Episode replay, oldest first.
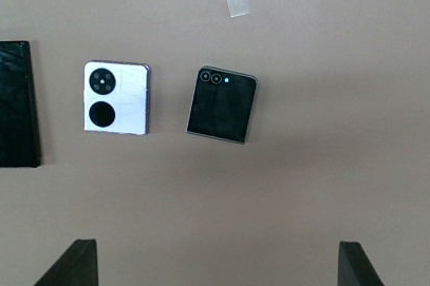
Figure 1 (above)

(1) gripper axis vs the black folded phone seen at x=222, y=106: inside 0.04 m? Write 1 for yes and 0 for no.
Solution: 1
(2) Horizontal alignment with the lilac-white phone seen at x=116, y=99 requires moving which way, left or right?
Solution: It's left for the lilac-white phone seen at x=116, y=99.
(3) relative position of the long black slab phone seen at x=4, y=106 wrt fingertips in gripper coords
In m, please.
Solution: Go 0.283 m left, 0.021 m up and 0.333 m forward.
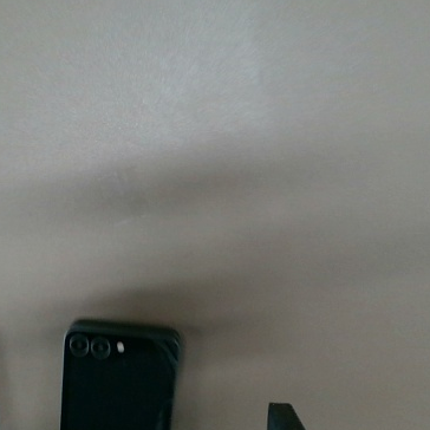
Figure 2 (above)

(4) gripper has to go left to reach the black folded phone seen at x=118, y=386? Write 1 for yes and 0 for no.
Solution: 1
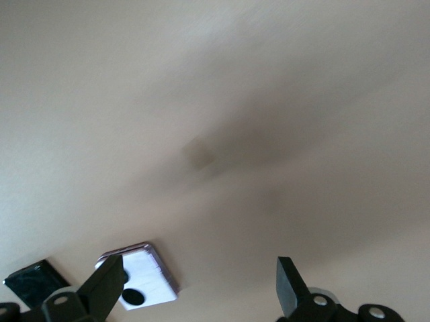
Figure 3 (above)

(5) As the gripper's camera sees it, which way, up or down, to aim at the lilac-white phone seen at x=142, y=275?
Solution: I'd say down.
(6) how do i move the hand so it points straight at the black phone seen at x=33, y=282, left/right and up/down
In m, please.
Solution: 0.231 m left and 0.109 m down in the end effector's frame.
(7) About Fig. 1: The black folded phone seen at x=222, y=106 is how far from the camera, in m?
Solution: Looks like 0.490 m.
